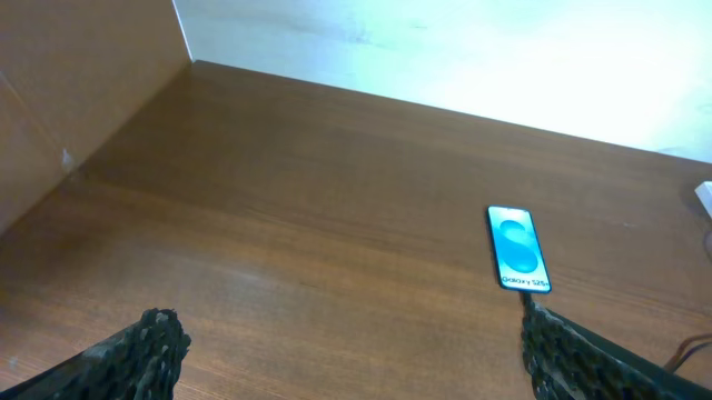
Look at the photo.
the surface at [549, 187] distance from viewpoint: 26.9 inches
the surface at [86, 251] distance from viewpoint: 19.9 inches
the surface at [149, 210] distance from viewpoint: 22.1 inches
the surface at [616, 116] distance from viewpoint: 29.7 inches
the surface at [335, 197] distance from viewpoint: 24.3 inches
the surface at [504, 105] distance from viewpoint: 31.1 inches
